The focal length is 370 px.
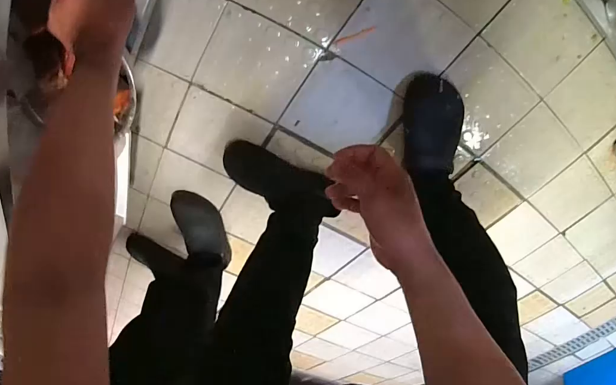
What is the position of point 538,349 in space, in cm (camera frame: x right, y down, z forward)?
(107.6, 68.1, 133.9)

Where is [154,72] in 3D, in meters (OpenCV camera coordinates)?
(-0.320, -0.262, 0.711)

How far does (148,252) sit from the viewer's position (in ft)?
3.550

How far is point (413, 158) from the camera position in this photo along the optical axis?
73.1cm

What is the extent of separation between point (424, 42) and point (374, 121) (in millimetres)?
201

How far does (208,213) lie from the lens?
0.992m

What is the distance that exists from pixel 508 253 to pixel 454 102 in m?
0.552

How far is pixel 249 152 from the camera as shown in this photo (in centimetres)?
82.6

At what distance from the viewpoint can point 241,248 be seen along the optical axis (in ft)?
3.522

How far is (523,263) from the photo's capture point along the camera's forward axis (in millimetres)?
984

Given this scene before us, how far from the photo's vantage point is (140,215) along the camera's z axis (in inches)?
41.23

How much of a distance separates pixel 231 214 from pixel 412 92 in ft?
1.891

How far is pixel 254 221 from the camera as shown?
3.297 ft

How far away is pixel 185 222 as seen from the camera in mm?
987

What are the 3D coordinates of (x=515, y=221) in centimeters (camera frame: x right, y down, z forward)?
(56.1, 6.4, 87.8)

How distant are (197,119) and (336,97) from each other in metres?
0.311

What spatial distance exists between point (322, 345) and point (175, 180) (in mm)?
999
